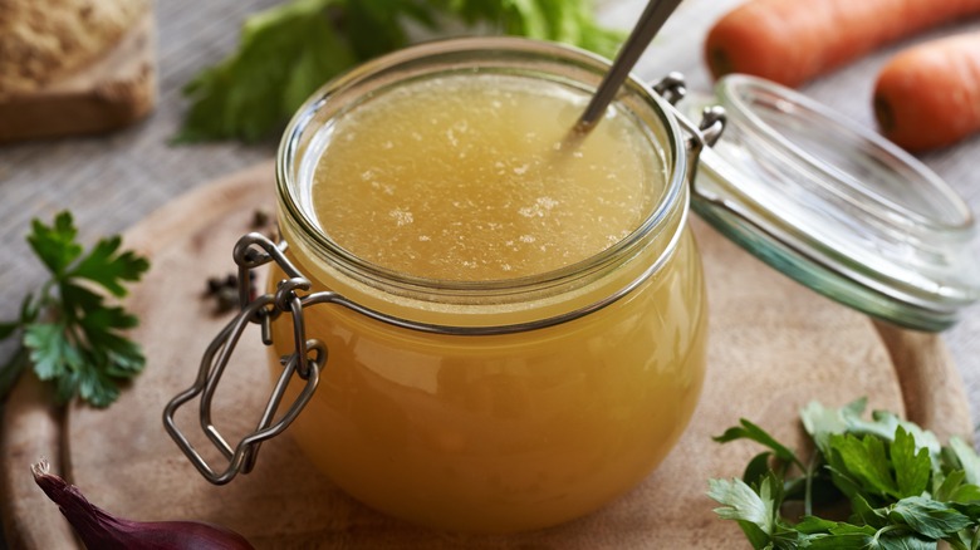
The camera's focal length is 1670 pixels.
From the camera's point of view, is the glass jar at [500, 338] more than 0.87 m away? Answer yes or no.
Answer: No.
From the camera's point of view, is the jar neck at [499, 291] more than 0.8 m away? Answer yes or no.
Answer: No.
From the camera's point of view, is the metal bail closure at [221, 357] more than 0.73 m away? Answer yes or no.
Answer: No.
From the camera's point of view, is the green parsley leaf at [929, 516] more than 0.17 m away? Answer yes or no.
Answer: Yes.
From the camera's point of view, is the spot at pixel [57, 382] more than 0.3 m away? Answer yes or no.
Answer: Yes.
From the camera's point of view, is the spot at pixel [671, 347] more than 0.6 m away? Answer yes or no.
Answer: No.
